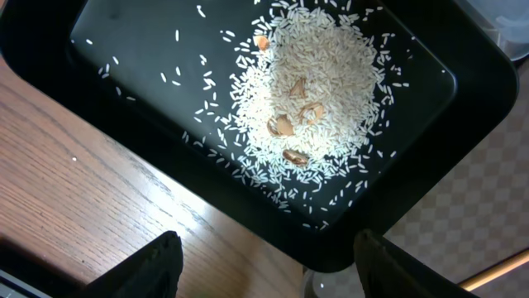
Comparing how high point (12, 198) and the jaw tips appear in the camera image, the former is higher.
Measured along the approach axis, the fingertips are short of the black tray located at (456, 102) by 12.5 centimeters.
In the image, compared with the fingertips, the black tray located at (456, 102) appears higher.
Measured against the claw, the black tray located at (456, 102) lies right.
